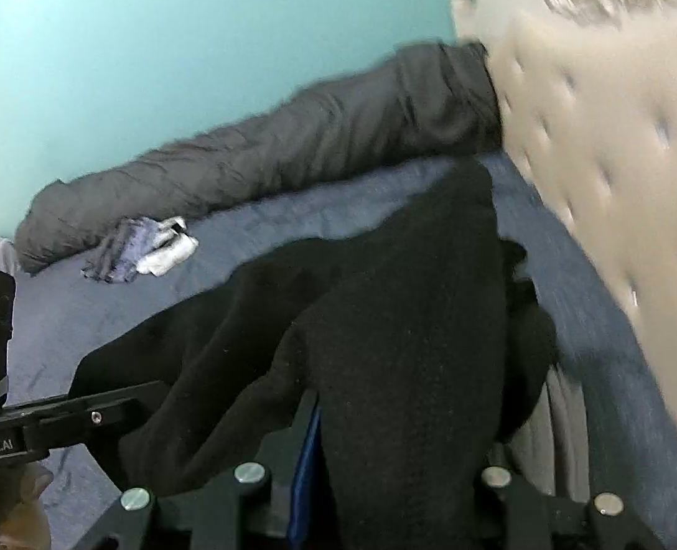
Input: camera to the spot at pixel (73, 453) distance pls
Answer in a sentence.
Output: The spot at pixel (73, 453) has a depth from the camera of 48.3 cm.
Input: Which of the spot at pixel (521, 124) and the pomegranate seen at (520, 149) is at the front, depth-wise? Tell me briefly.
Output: I can't find the pomegranate in this picture.
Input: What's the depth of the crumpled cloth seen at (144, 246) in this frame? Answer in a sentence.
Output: The camera depth at the crumpled cloth seen at (144, 246) is 94.6 cm.
